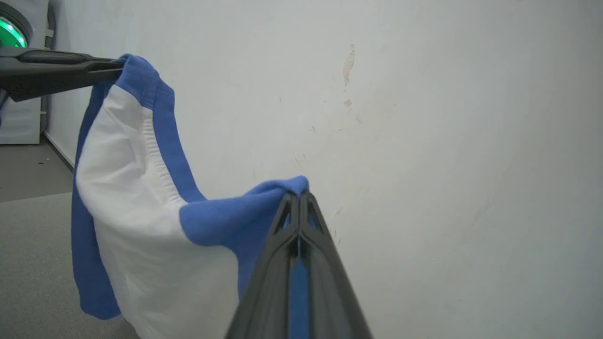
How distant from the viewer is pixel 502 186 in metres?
0.383

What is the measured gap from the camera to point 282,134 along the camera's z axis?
57.4cm

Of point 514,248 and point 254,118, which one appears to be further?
point 254,118

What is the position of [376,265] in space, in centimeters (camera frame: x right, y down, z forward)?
(16.5, 21.1, 50.0)

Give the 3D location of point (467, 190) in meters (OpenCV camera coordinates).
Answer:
(0.299, 0.040, 0.408)

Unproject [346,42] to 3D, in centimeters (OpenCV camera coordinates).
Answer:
(9.8, -26.4, 48.1)

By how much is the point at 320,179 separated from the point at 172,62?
2.034 feet

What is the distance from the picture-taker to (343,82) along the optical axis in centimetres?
49.1

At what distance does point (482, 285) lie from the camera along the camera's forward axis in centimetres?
41.2

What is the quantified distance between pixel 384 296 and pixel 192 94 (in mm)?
751

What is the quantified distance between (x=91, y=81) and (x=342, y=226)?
48.2cm

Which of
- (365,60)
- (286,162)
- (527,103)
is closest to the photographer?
(527,103)

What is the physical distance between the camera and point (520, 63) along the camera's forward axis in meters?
0.357

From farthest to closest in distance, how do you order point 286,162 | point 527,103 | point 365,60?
point 286,162, point 365,60, point 527,103

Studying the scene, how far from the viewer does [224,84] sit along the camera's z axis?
25.44 inches

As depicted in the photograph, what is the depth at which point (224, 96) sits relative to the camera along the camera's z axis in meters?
0.651

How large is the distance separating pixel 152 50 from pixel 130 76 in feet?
2.647

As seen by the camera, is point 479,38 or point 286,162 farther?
point 286,162

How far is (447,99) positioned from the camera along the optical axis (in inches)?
16.07

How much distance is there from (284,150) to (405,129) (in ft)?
0.907

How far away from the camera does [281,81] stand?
560 millimetres

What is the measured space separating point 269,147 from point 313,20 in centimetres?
30.6

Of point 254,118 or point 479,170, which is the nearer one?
point 479,170
